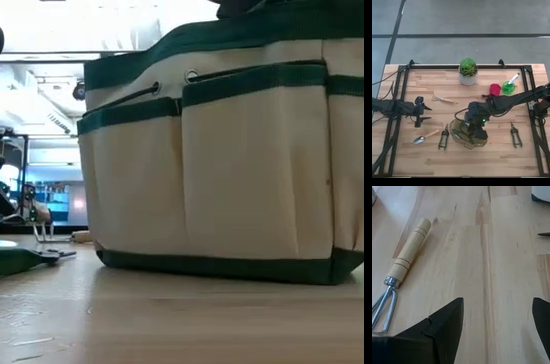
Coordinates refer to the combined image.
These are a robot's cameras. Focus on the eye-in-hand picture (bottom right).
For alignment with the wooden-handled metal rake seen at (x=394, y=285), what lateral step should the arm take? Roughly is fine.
Estimate: 4 inches left.
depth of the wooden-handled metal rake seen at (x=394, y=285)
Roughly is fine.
Maybe 7 inches.
